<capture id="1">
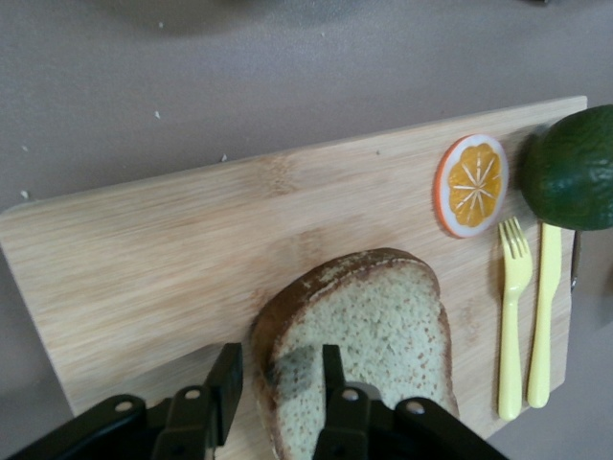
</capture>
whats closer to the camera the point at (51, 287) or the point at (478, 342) The point at (51, 287)
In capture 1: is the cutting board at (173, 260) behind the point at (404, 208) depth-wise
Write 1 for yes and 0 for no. 0
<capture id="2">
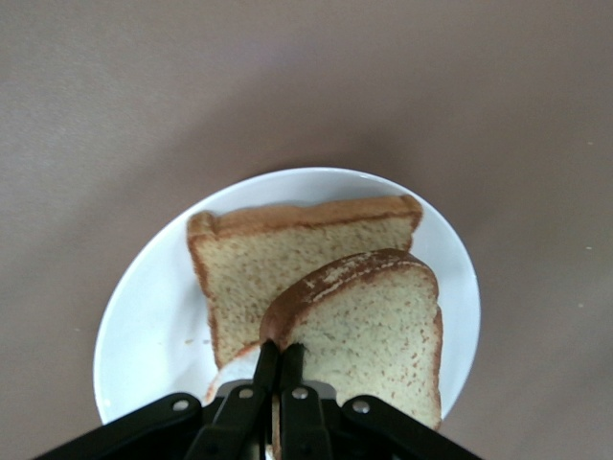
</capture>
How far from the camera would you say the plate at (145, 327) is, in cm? About 18.9 cm
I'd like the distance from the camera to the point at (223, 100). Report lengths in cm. About 19.5 cm
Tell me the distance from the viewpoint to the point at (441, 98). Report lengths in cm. About 22.6 cm
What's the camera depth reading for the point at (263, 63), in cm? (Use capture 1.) About 15.9 cm
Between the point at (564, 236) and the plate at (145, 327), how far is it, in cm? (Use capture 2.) About 29.9 cm
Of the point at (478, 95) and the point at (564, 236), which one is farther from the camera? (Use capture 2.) The point at (564, 236)
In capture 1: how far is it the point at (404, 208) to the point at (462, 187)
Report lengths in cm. About 3.8 cm
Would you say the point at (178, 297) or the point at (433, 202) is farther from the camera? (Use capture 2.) The point at (433, 202)
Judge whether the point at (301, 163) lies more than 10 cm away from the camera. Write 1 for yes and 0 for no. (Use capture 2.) 1
